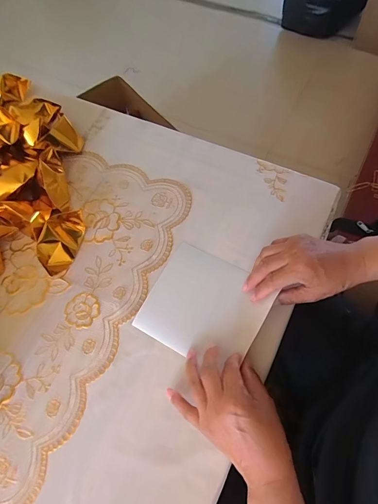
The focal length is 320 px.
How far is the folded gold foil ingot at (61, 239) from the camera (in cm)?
45.8
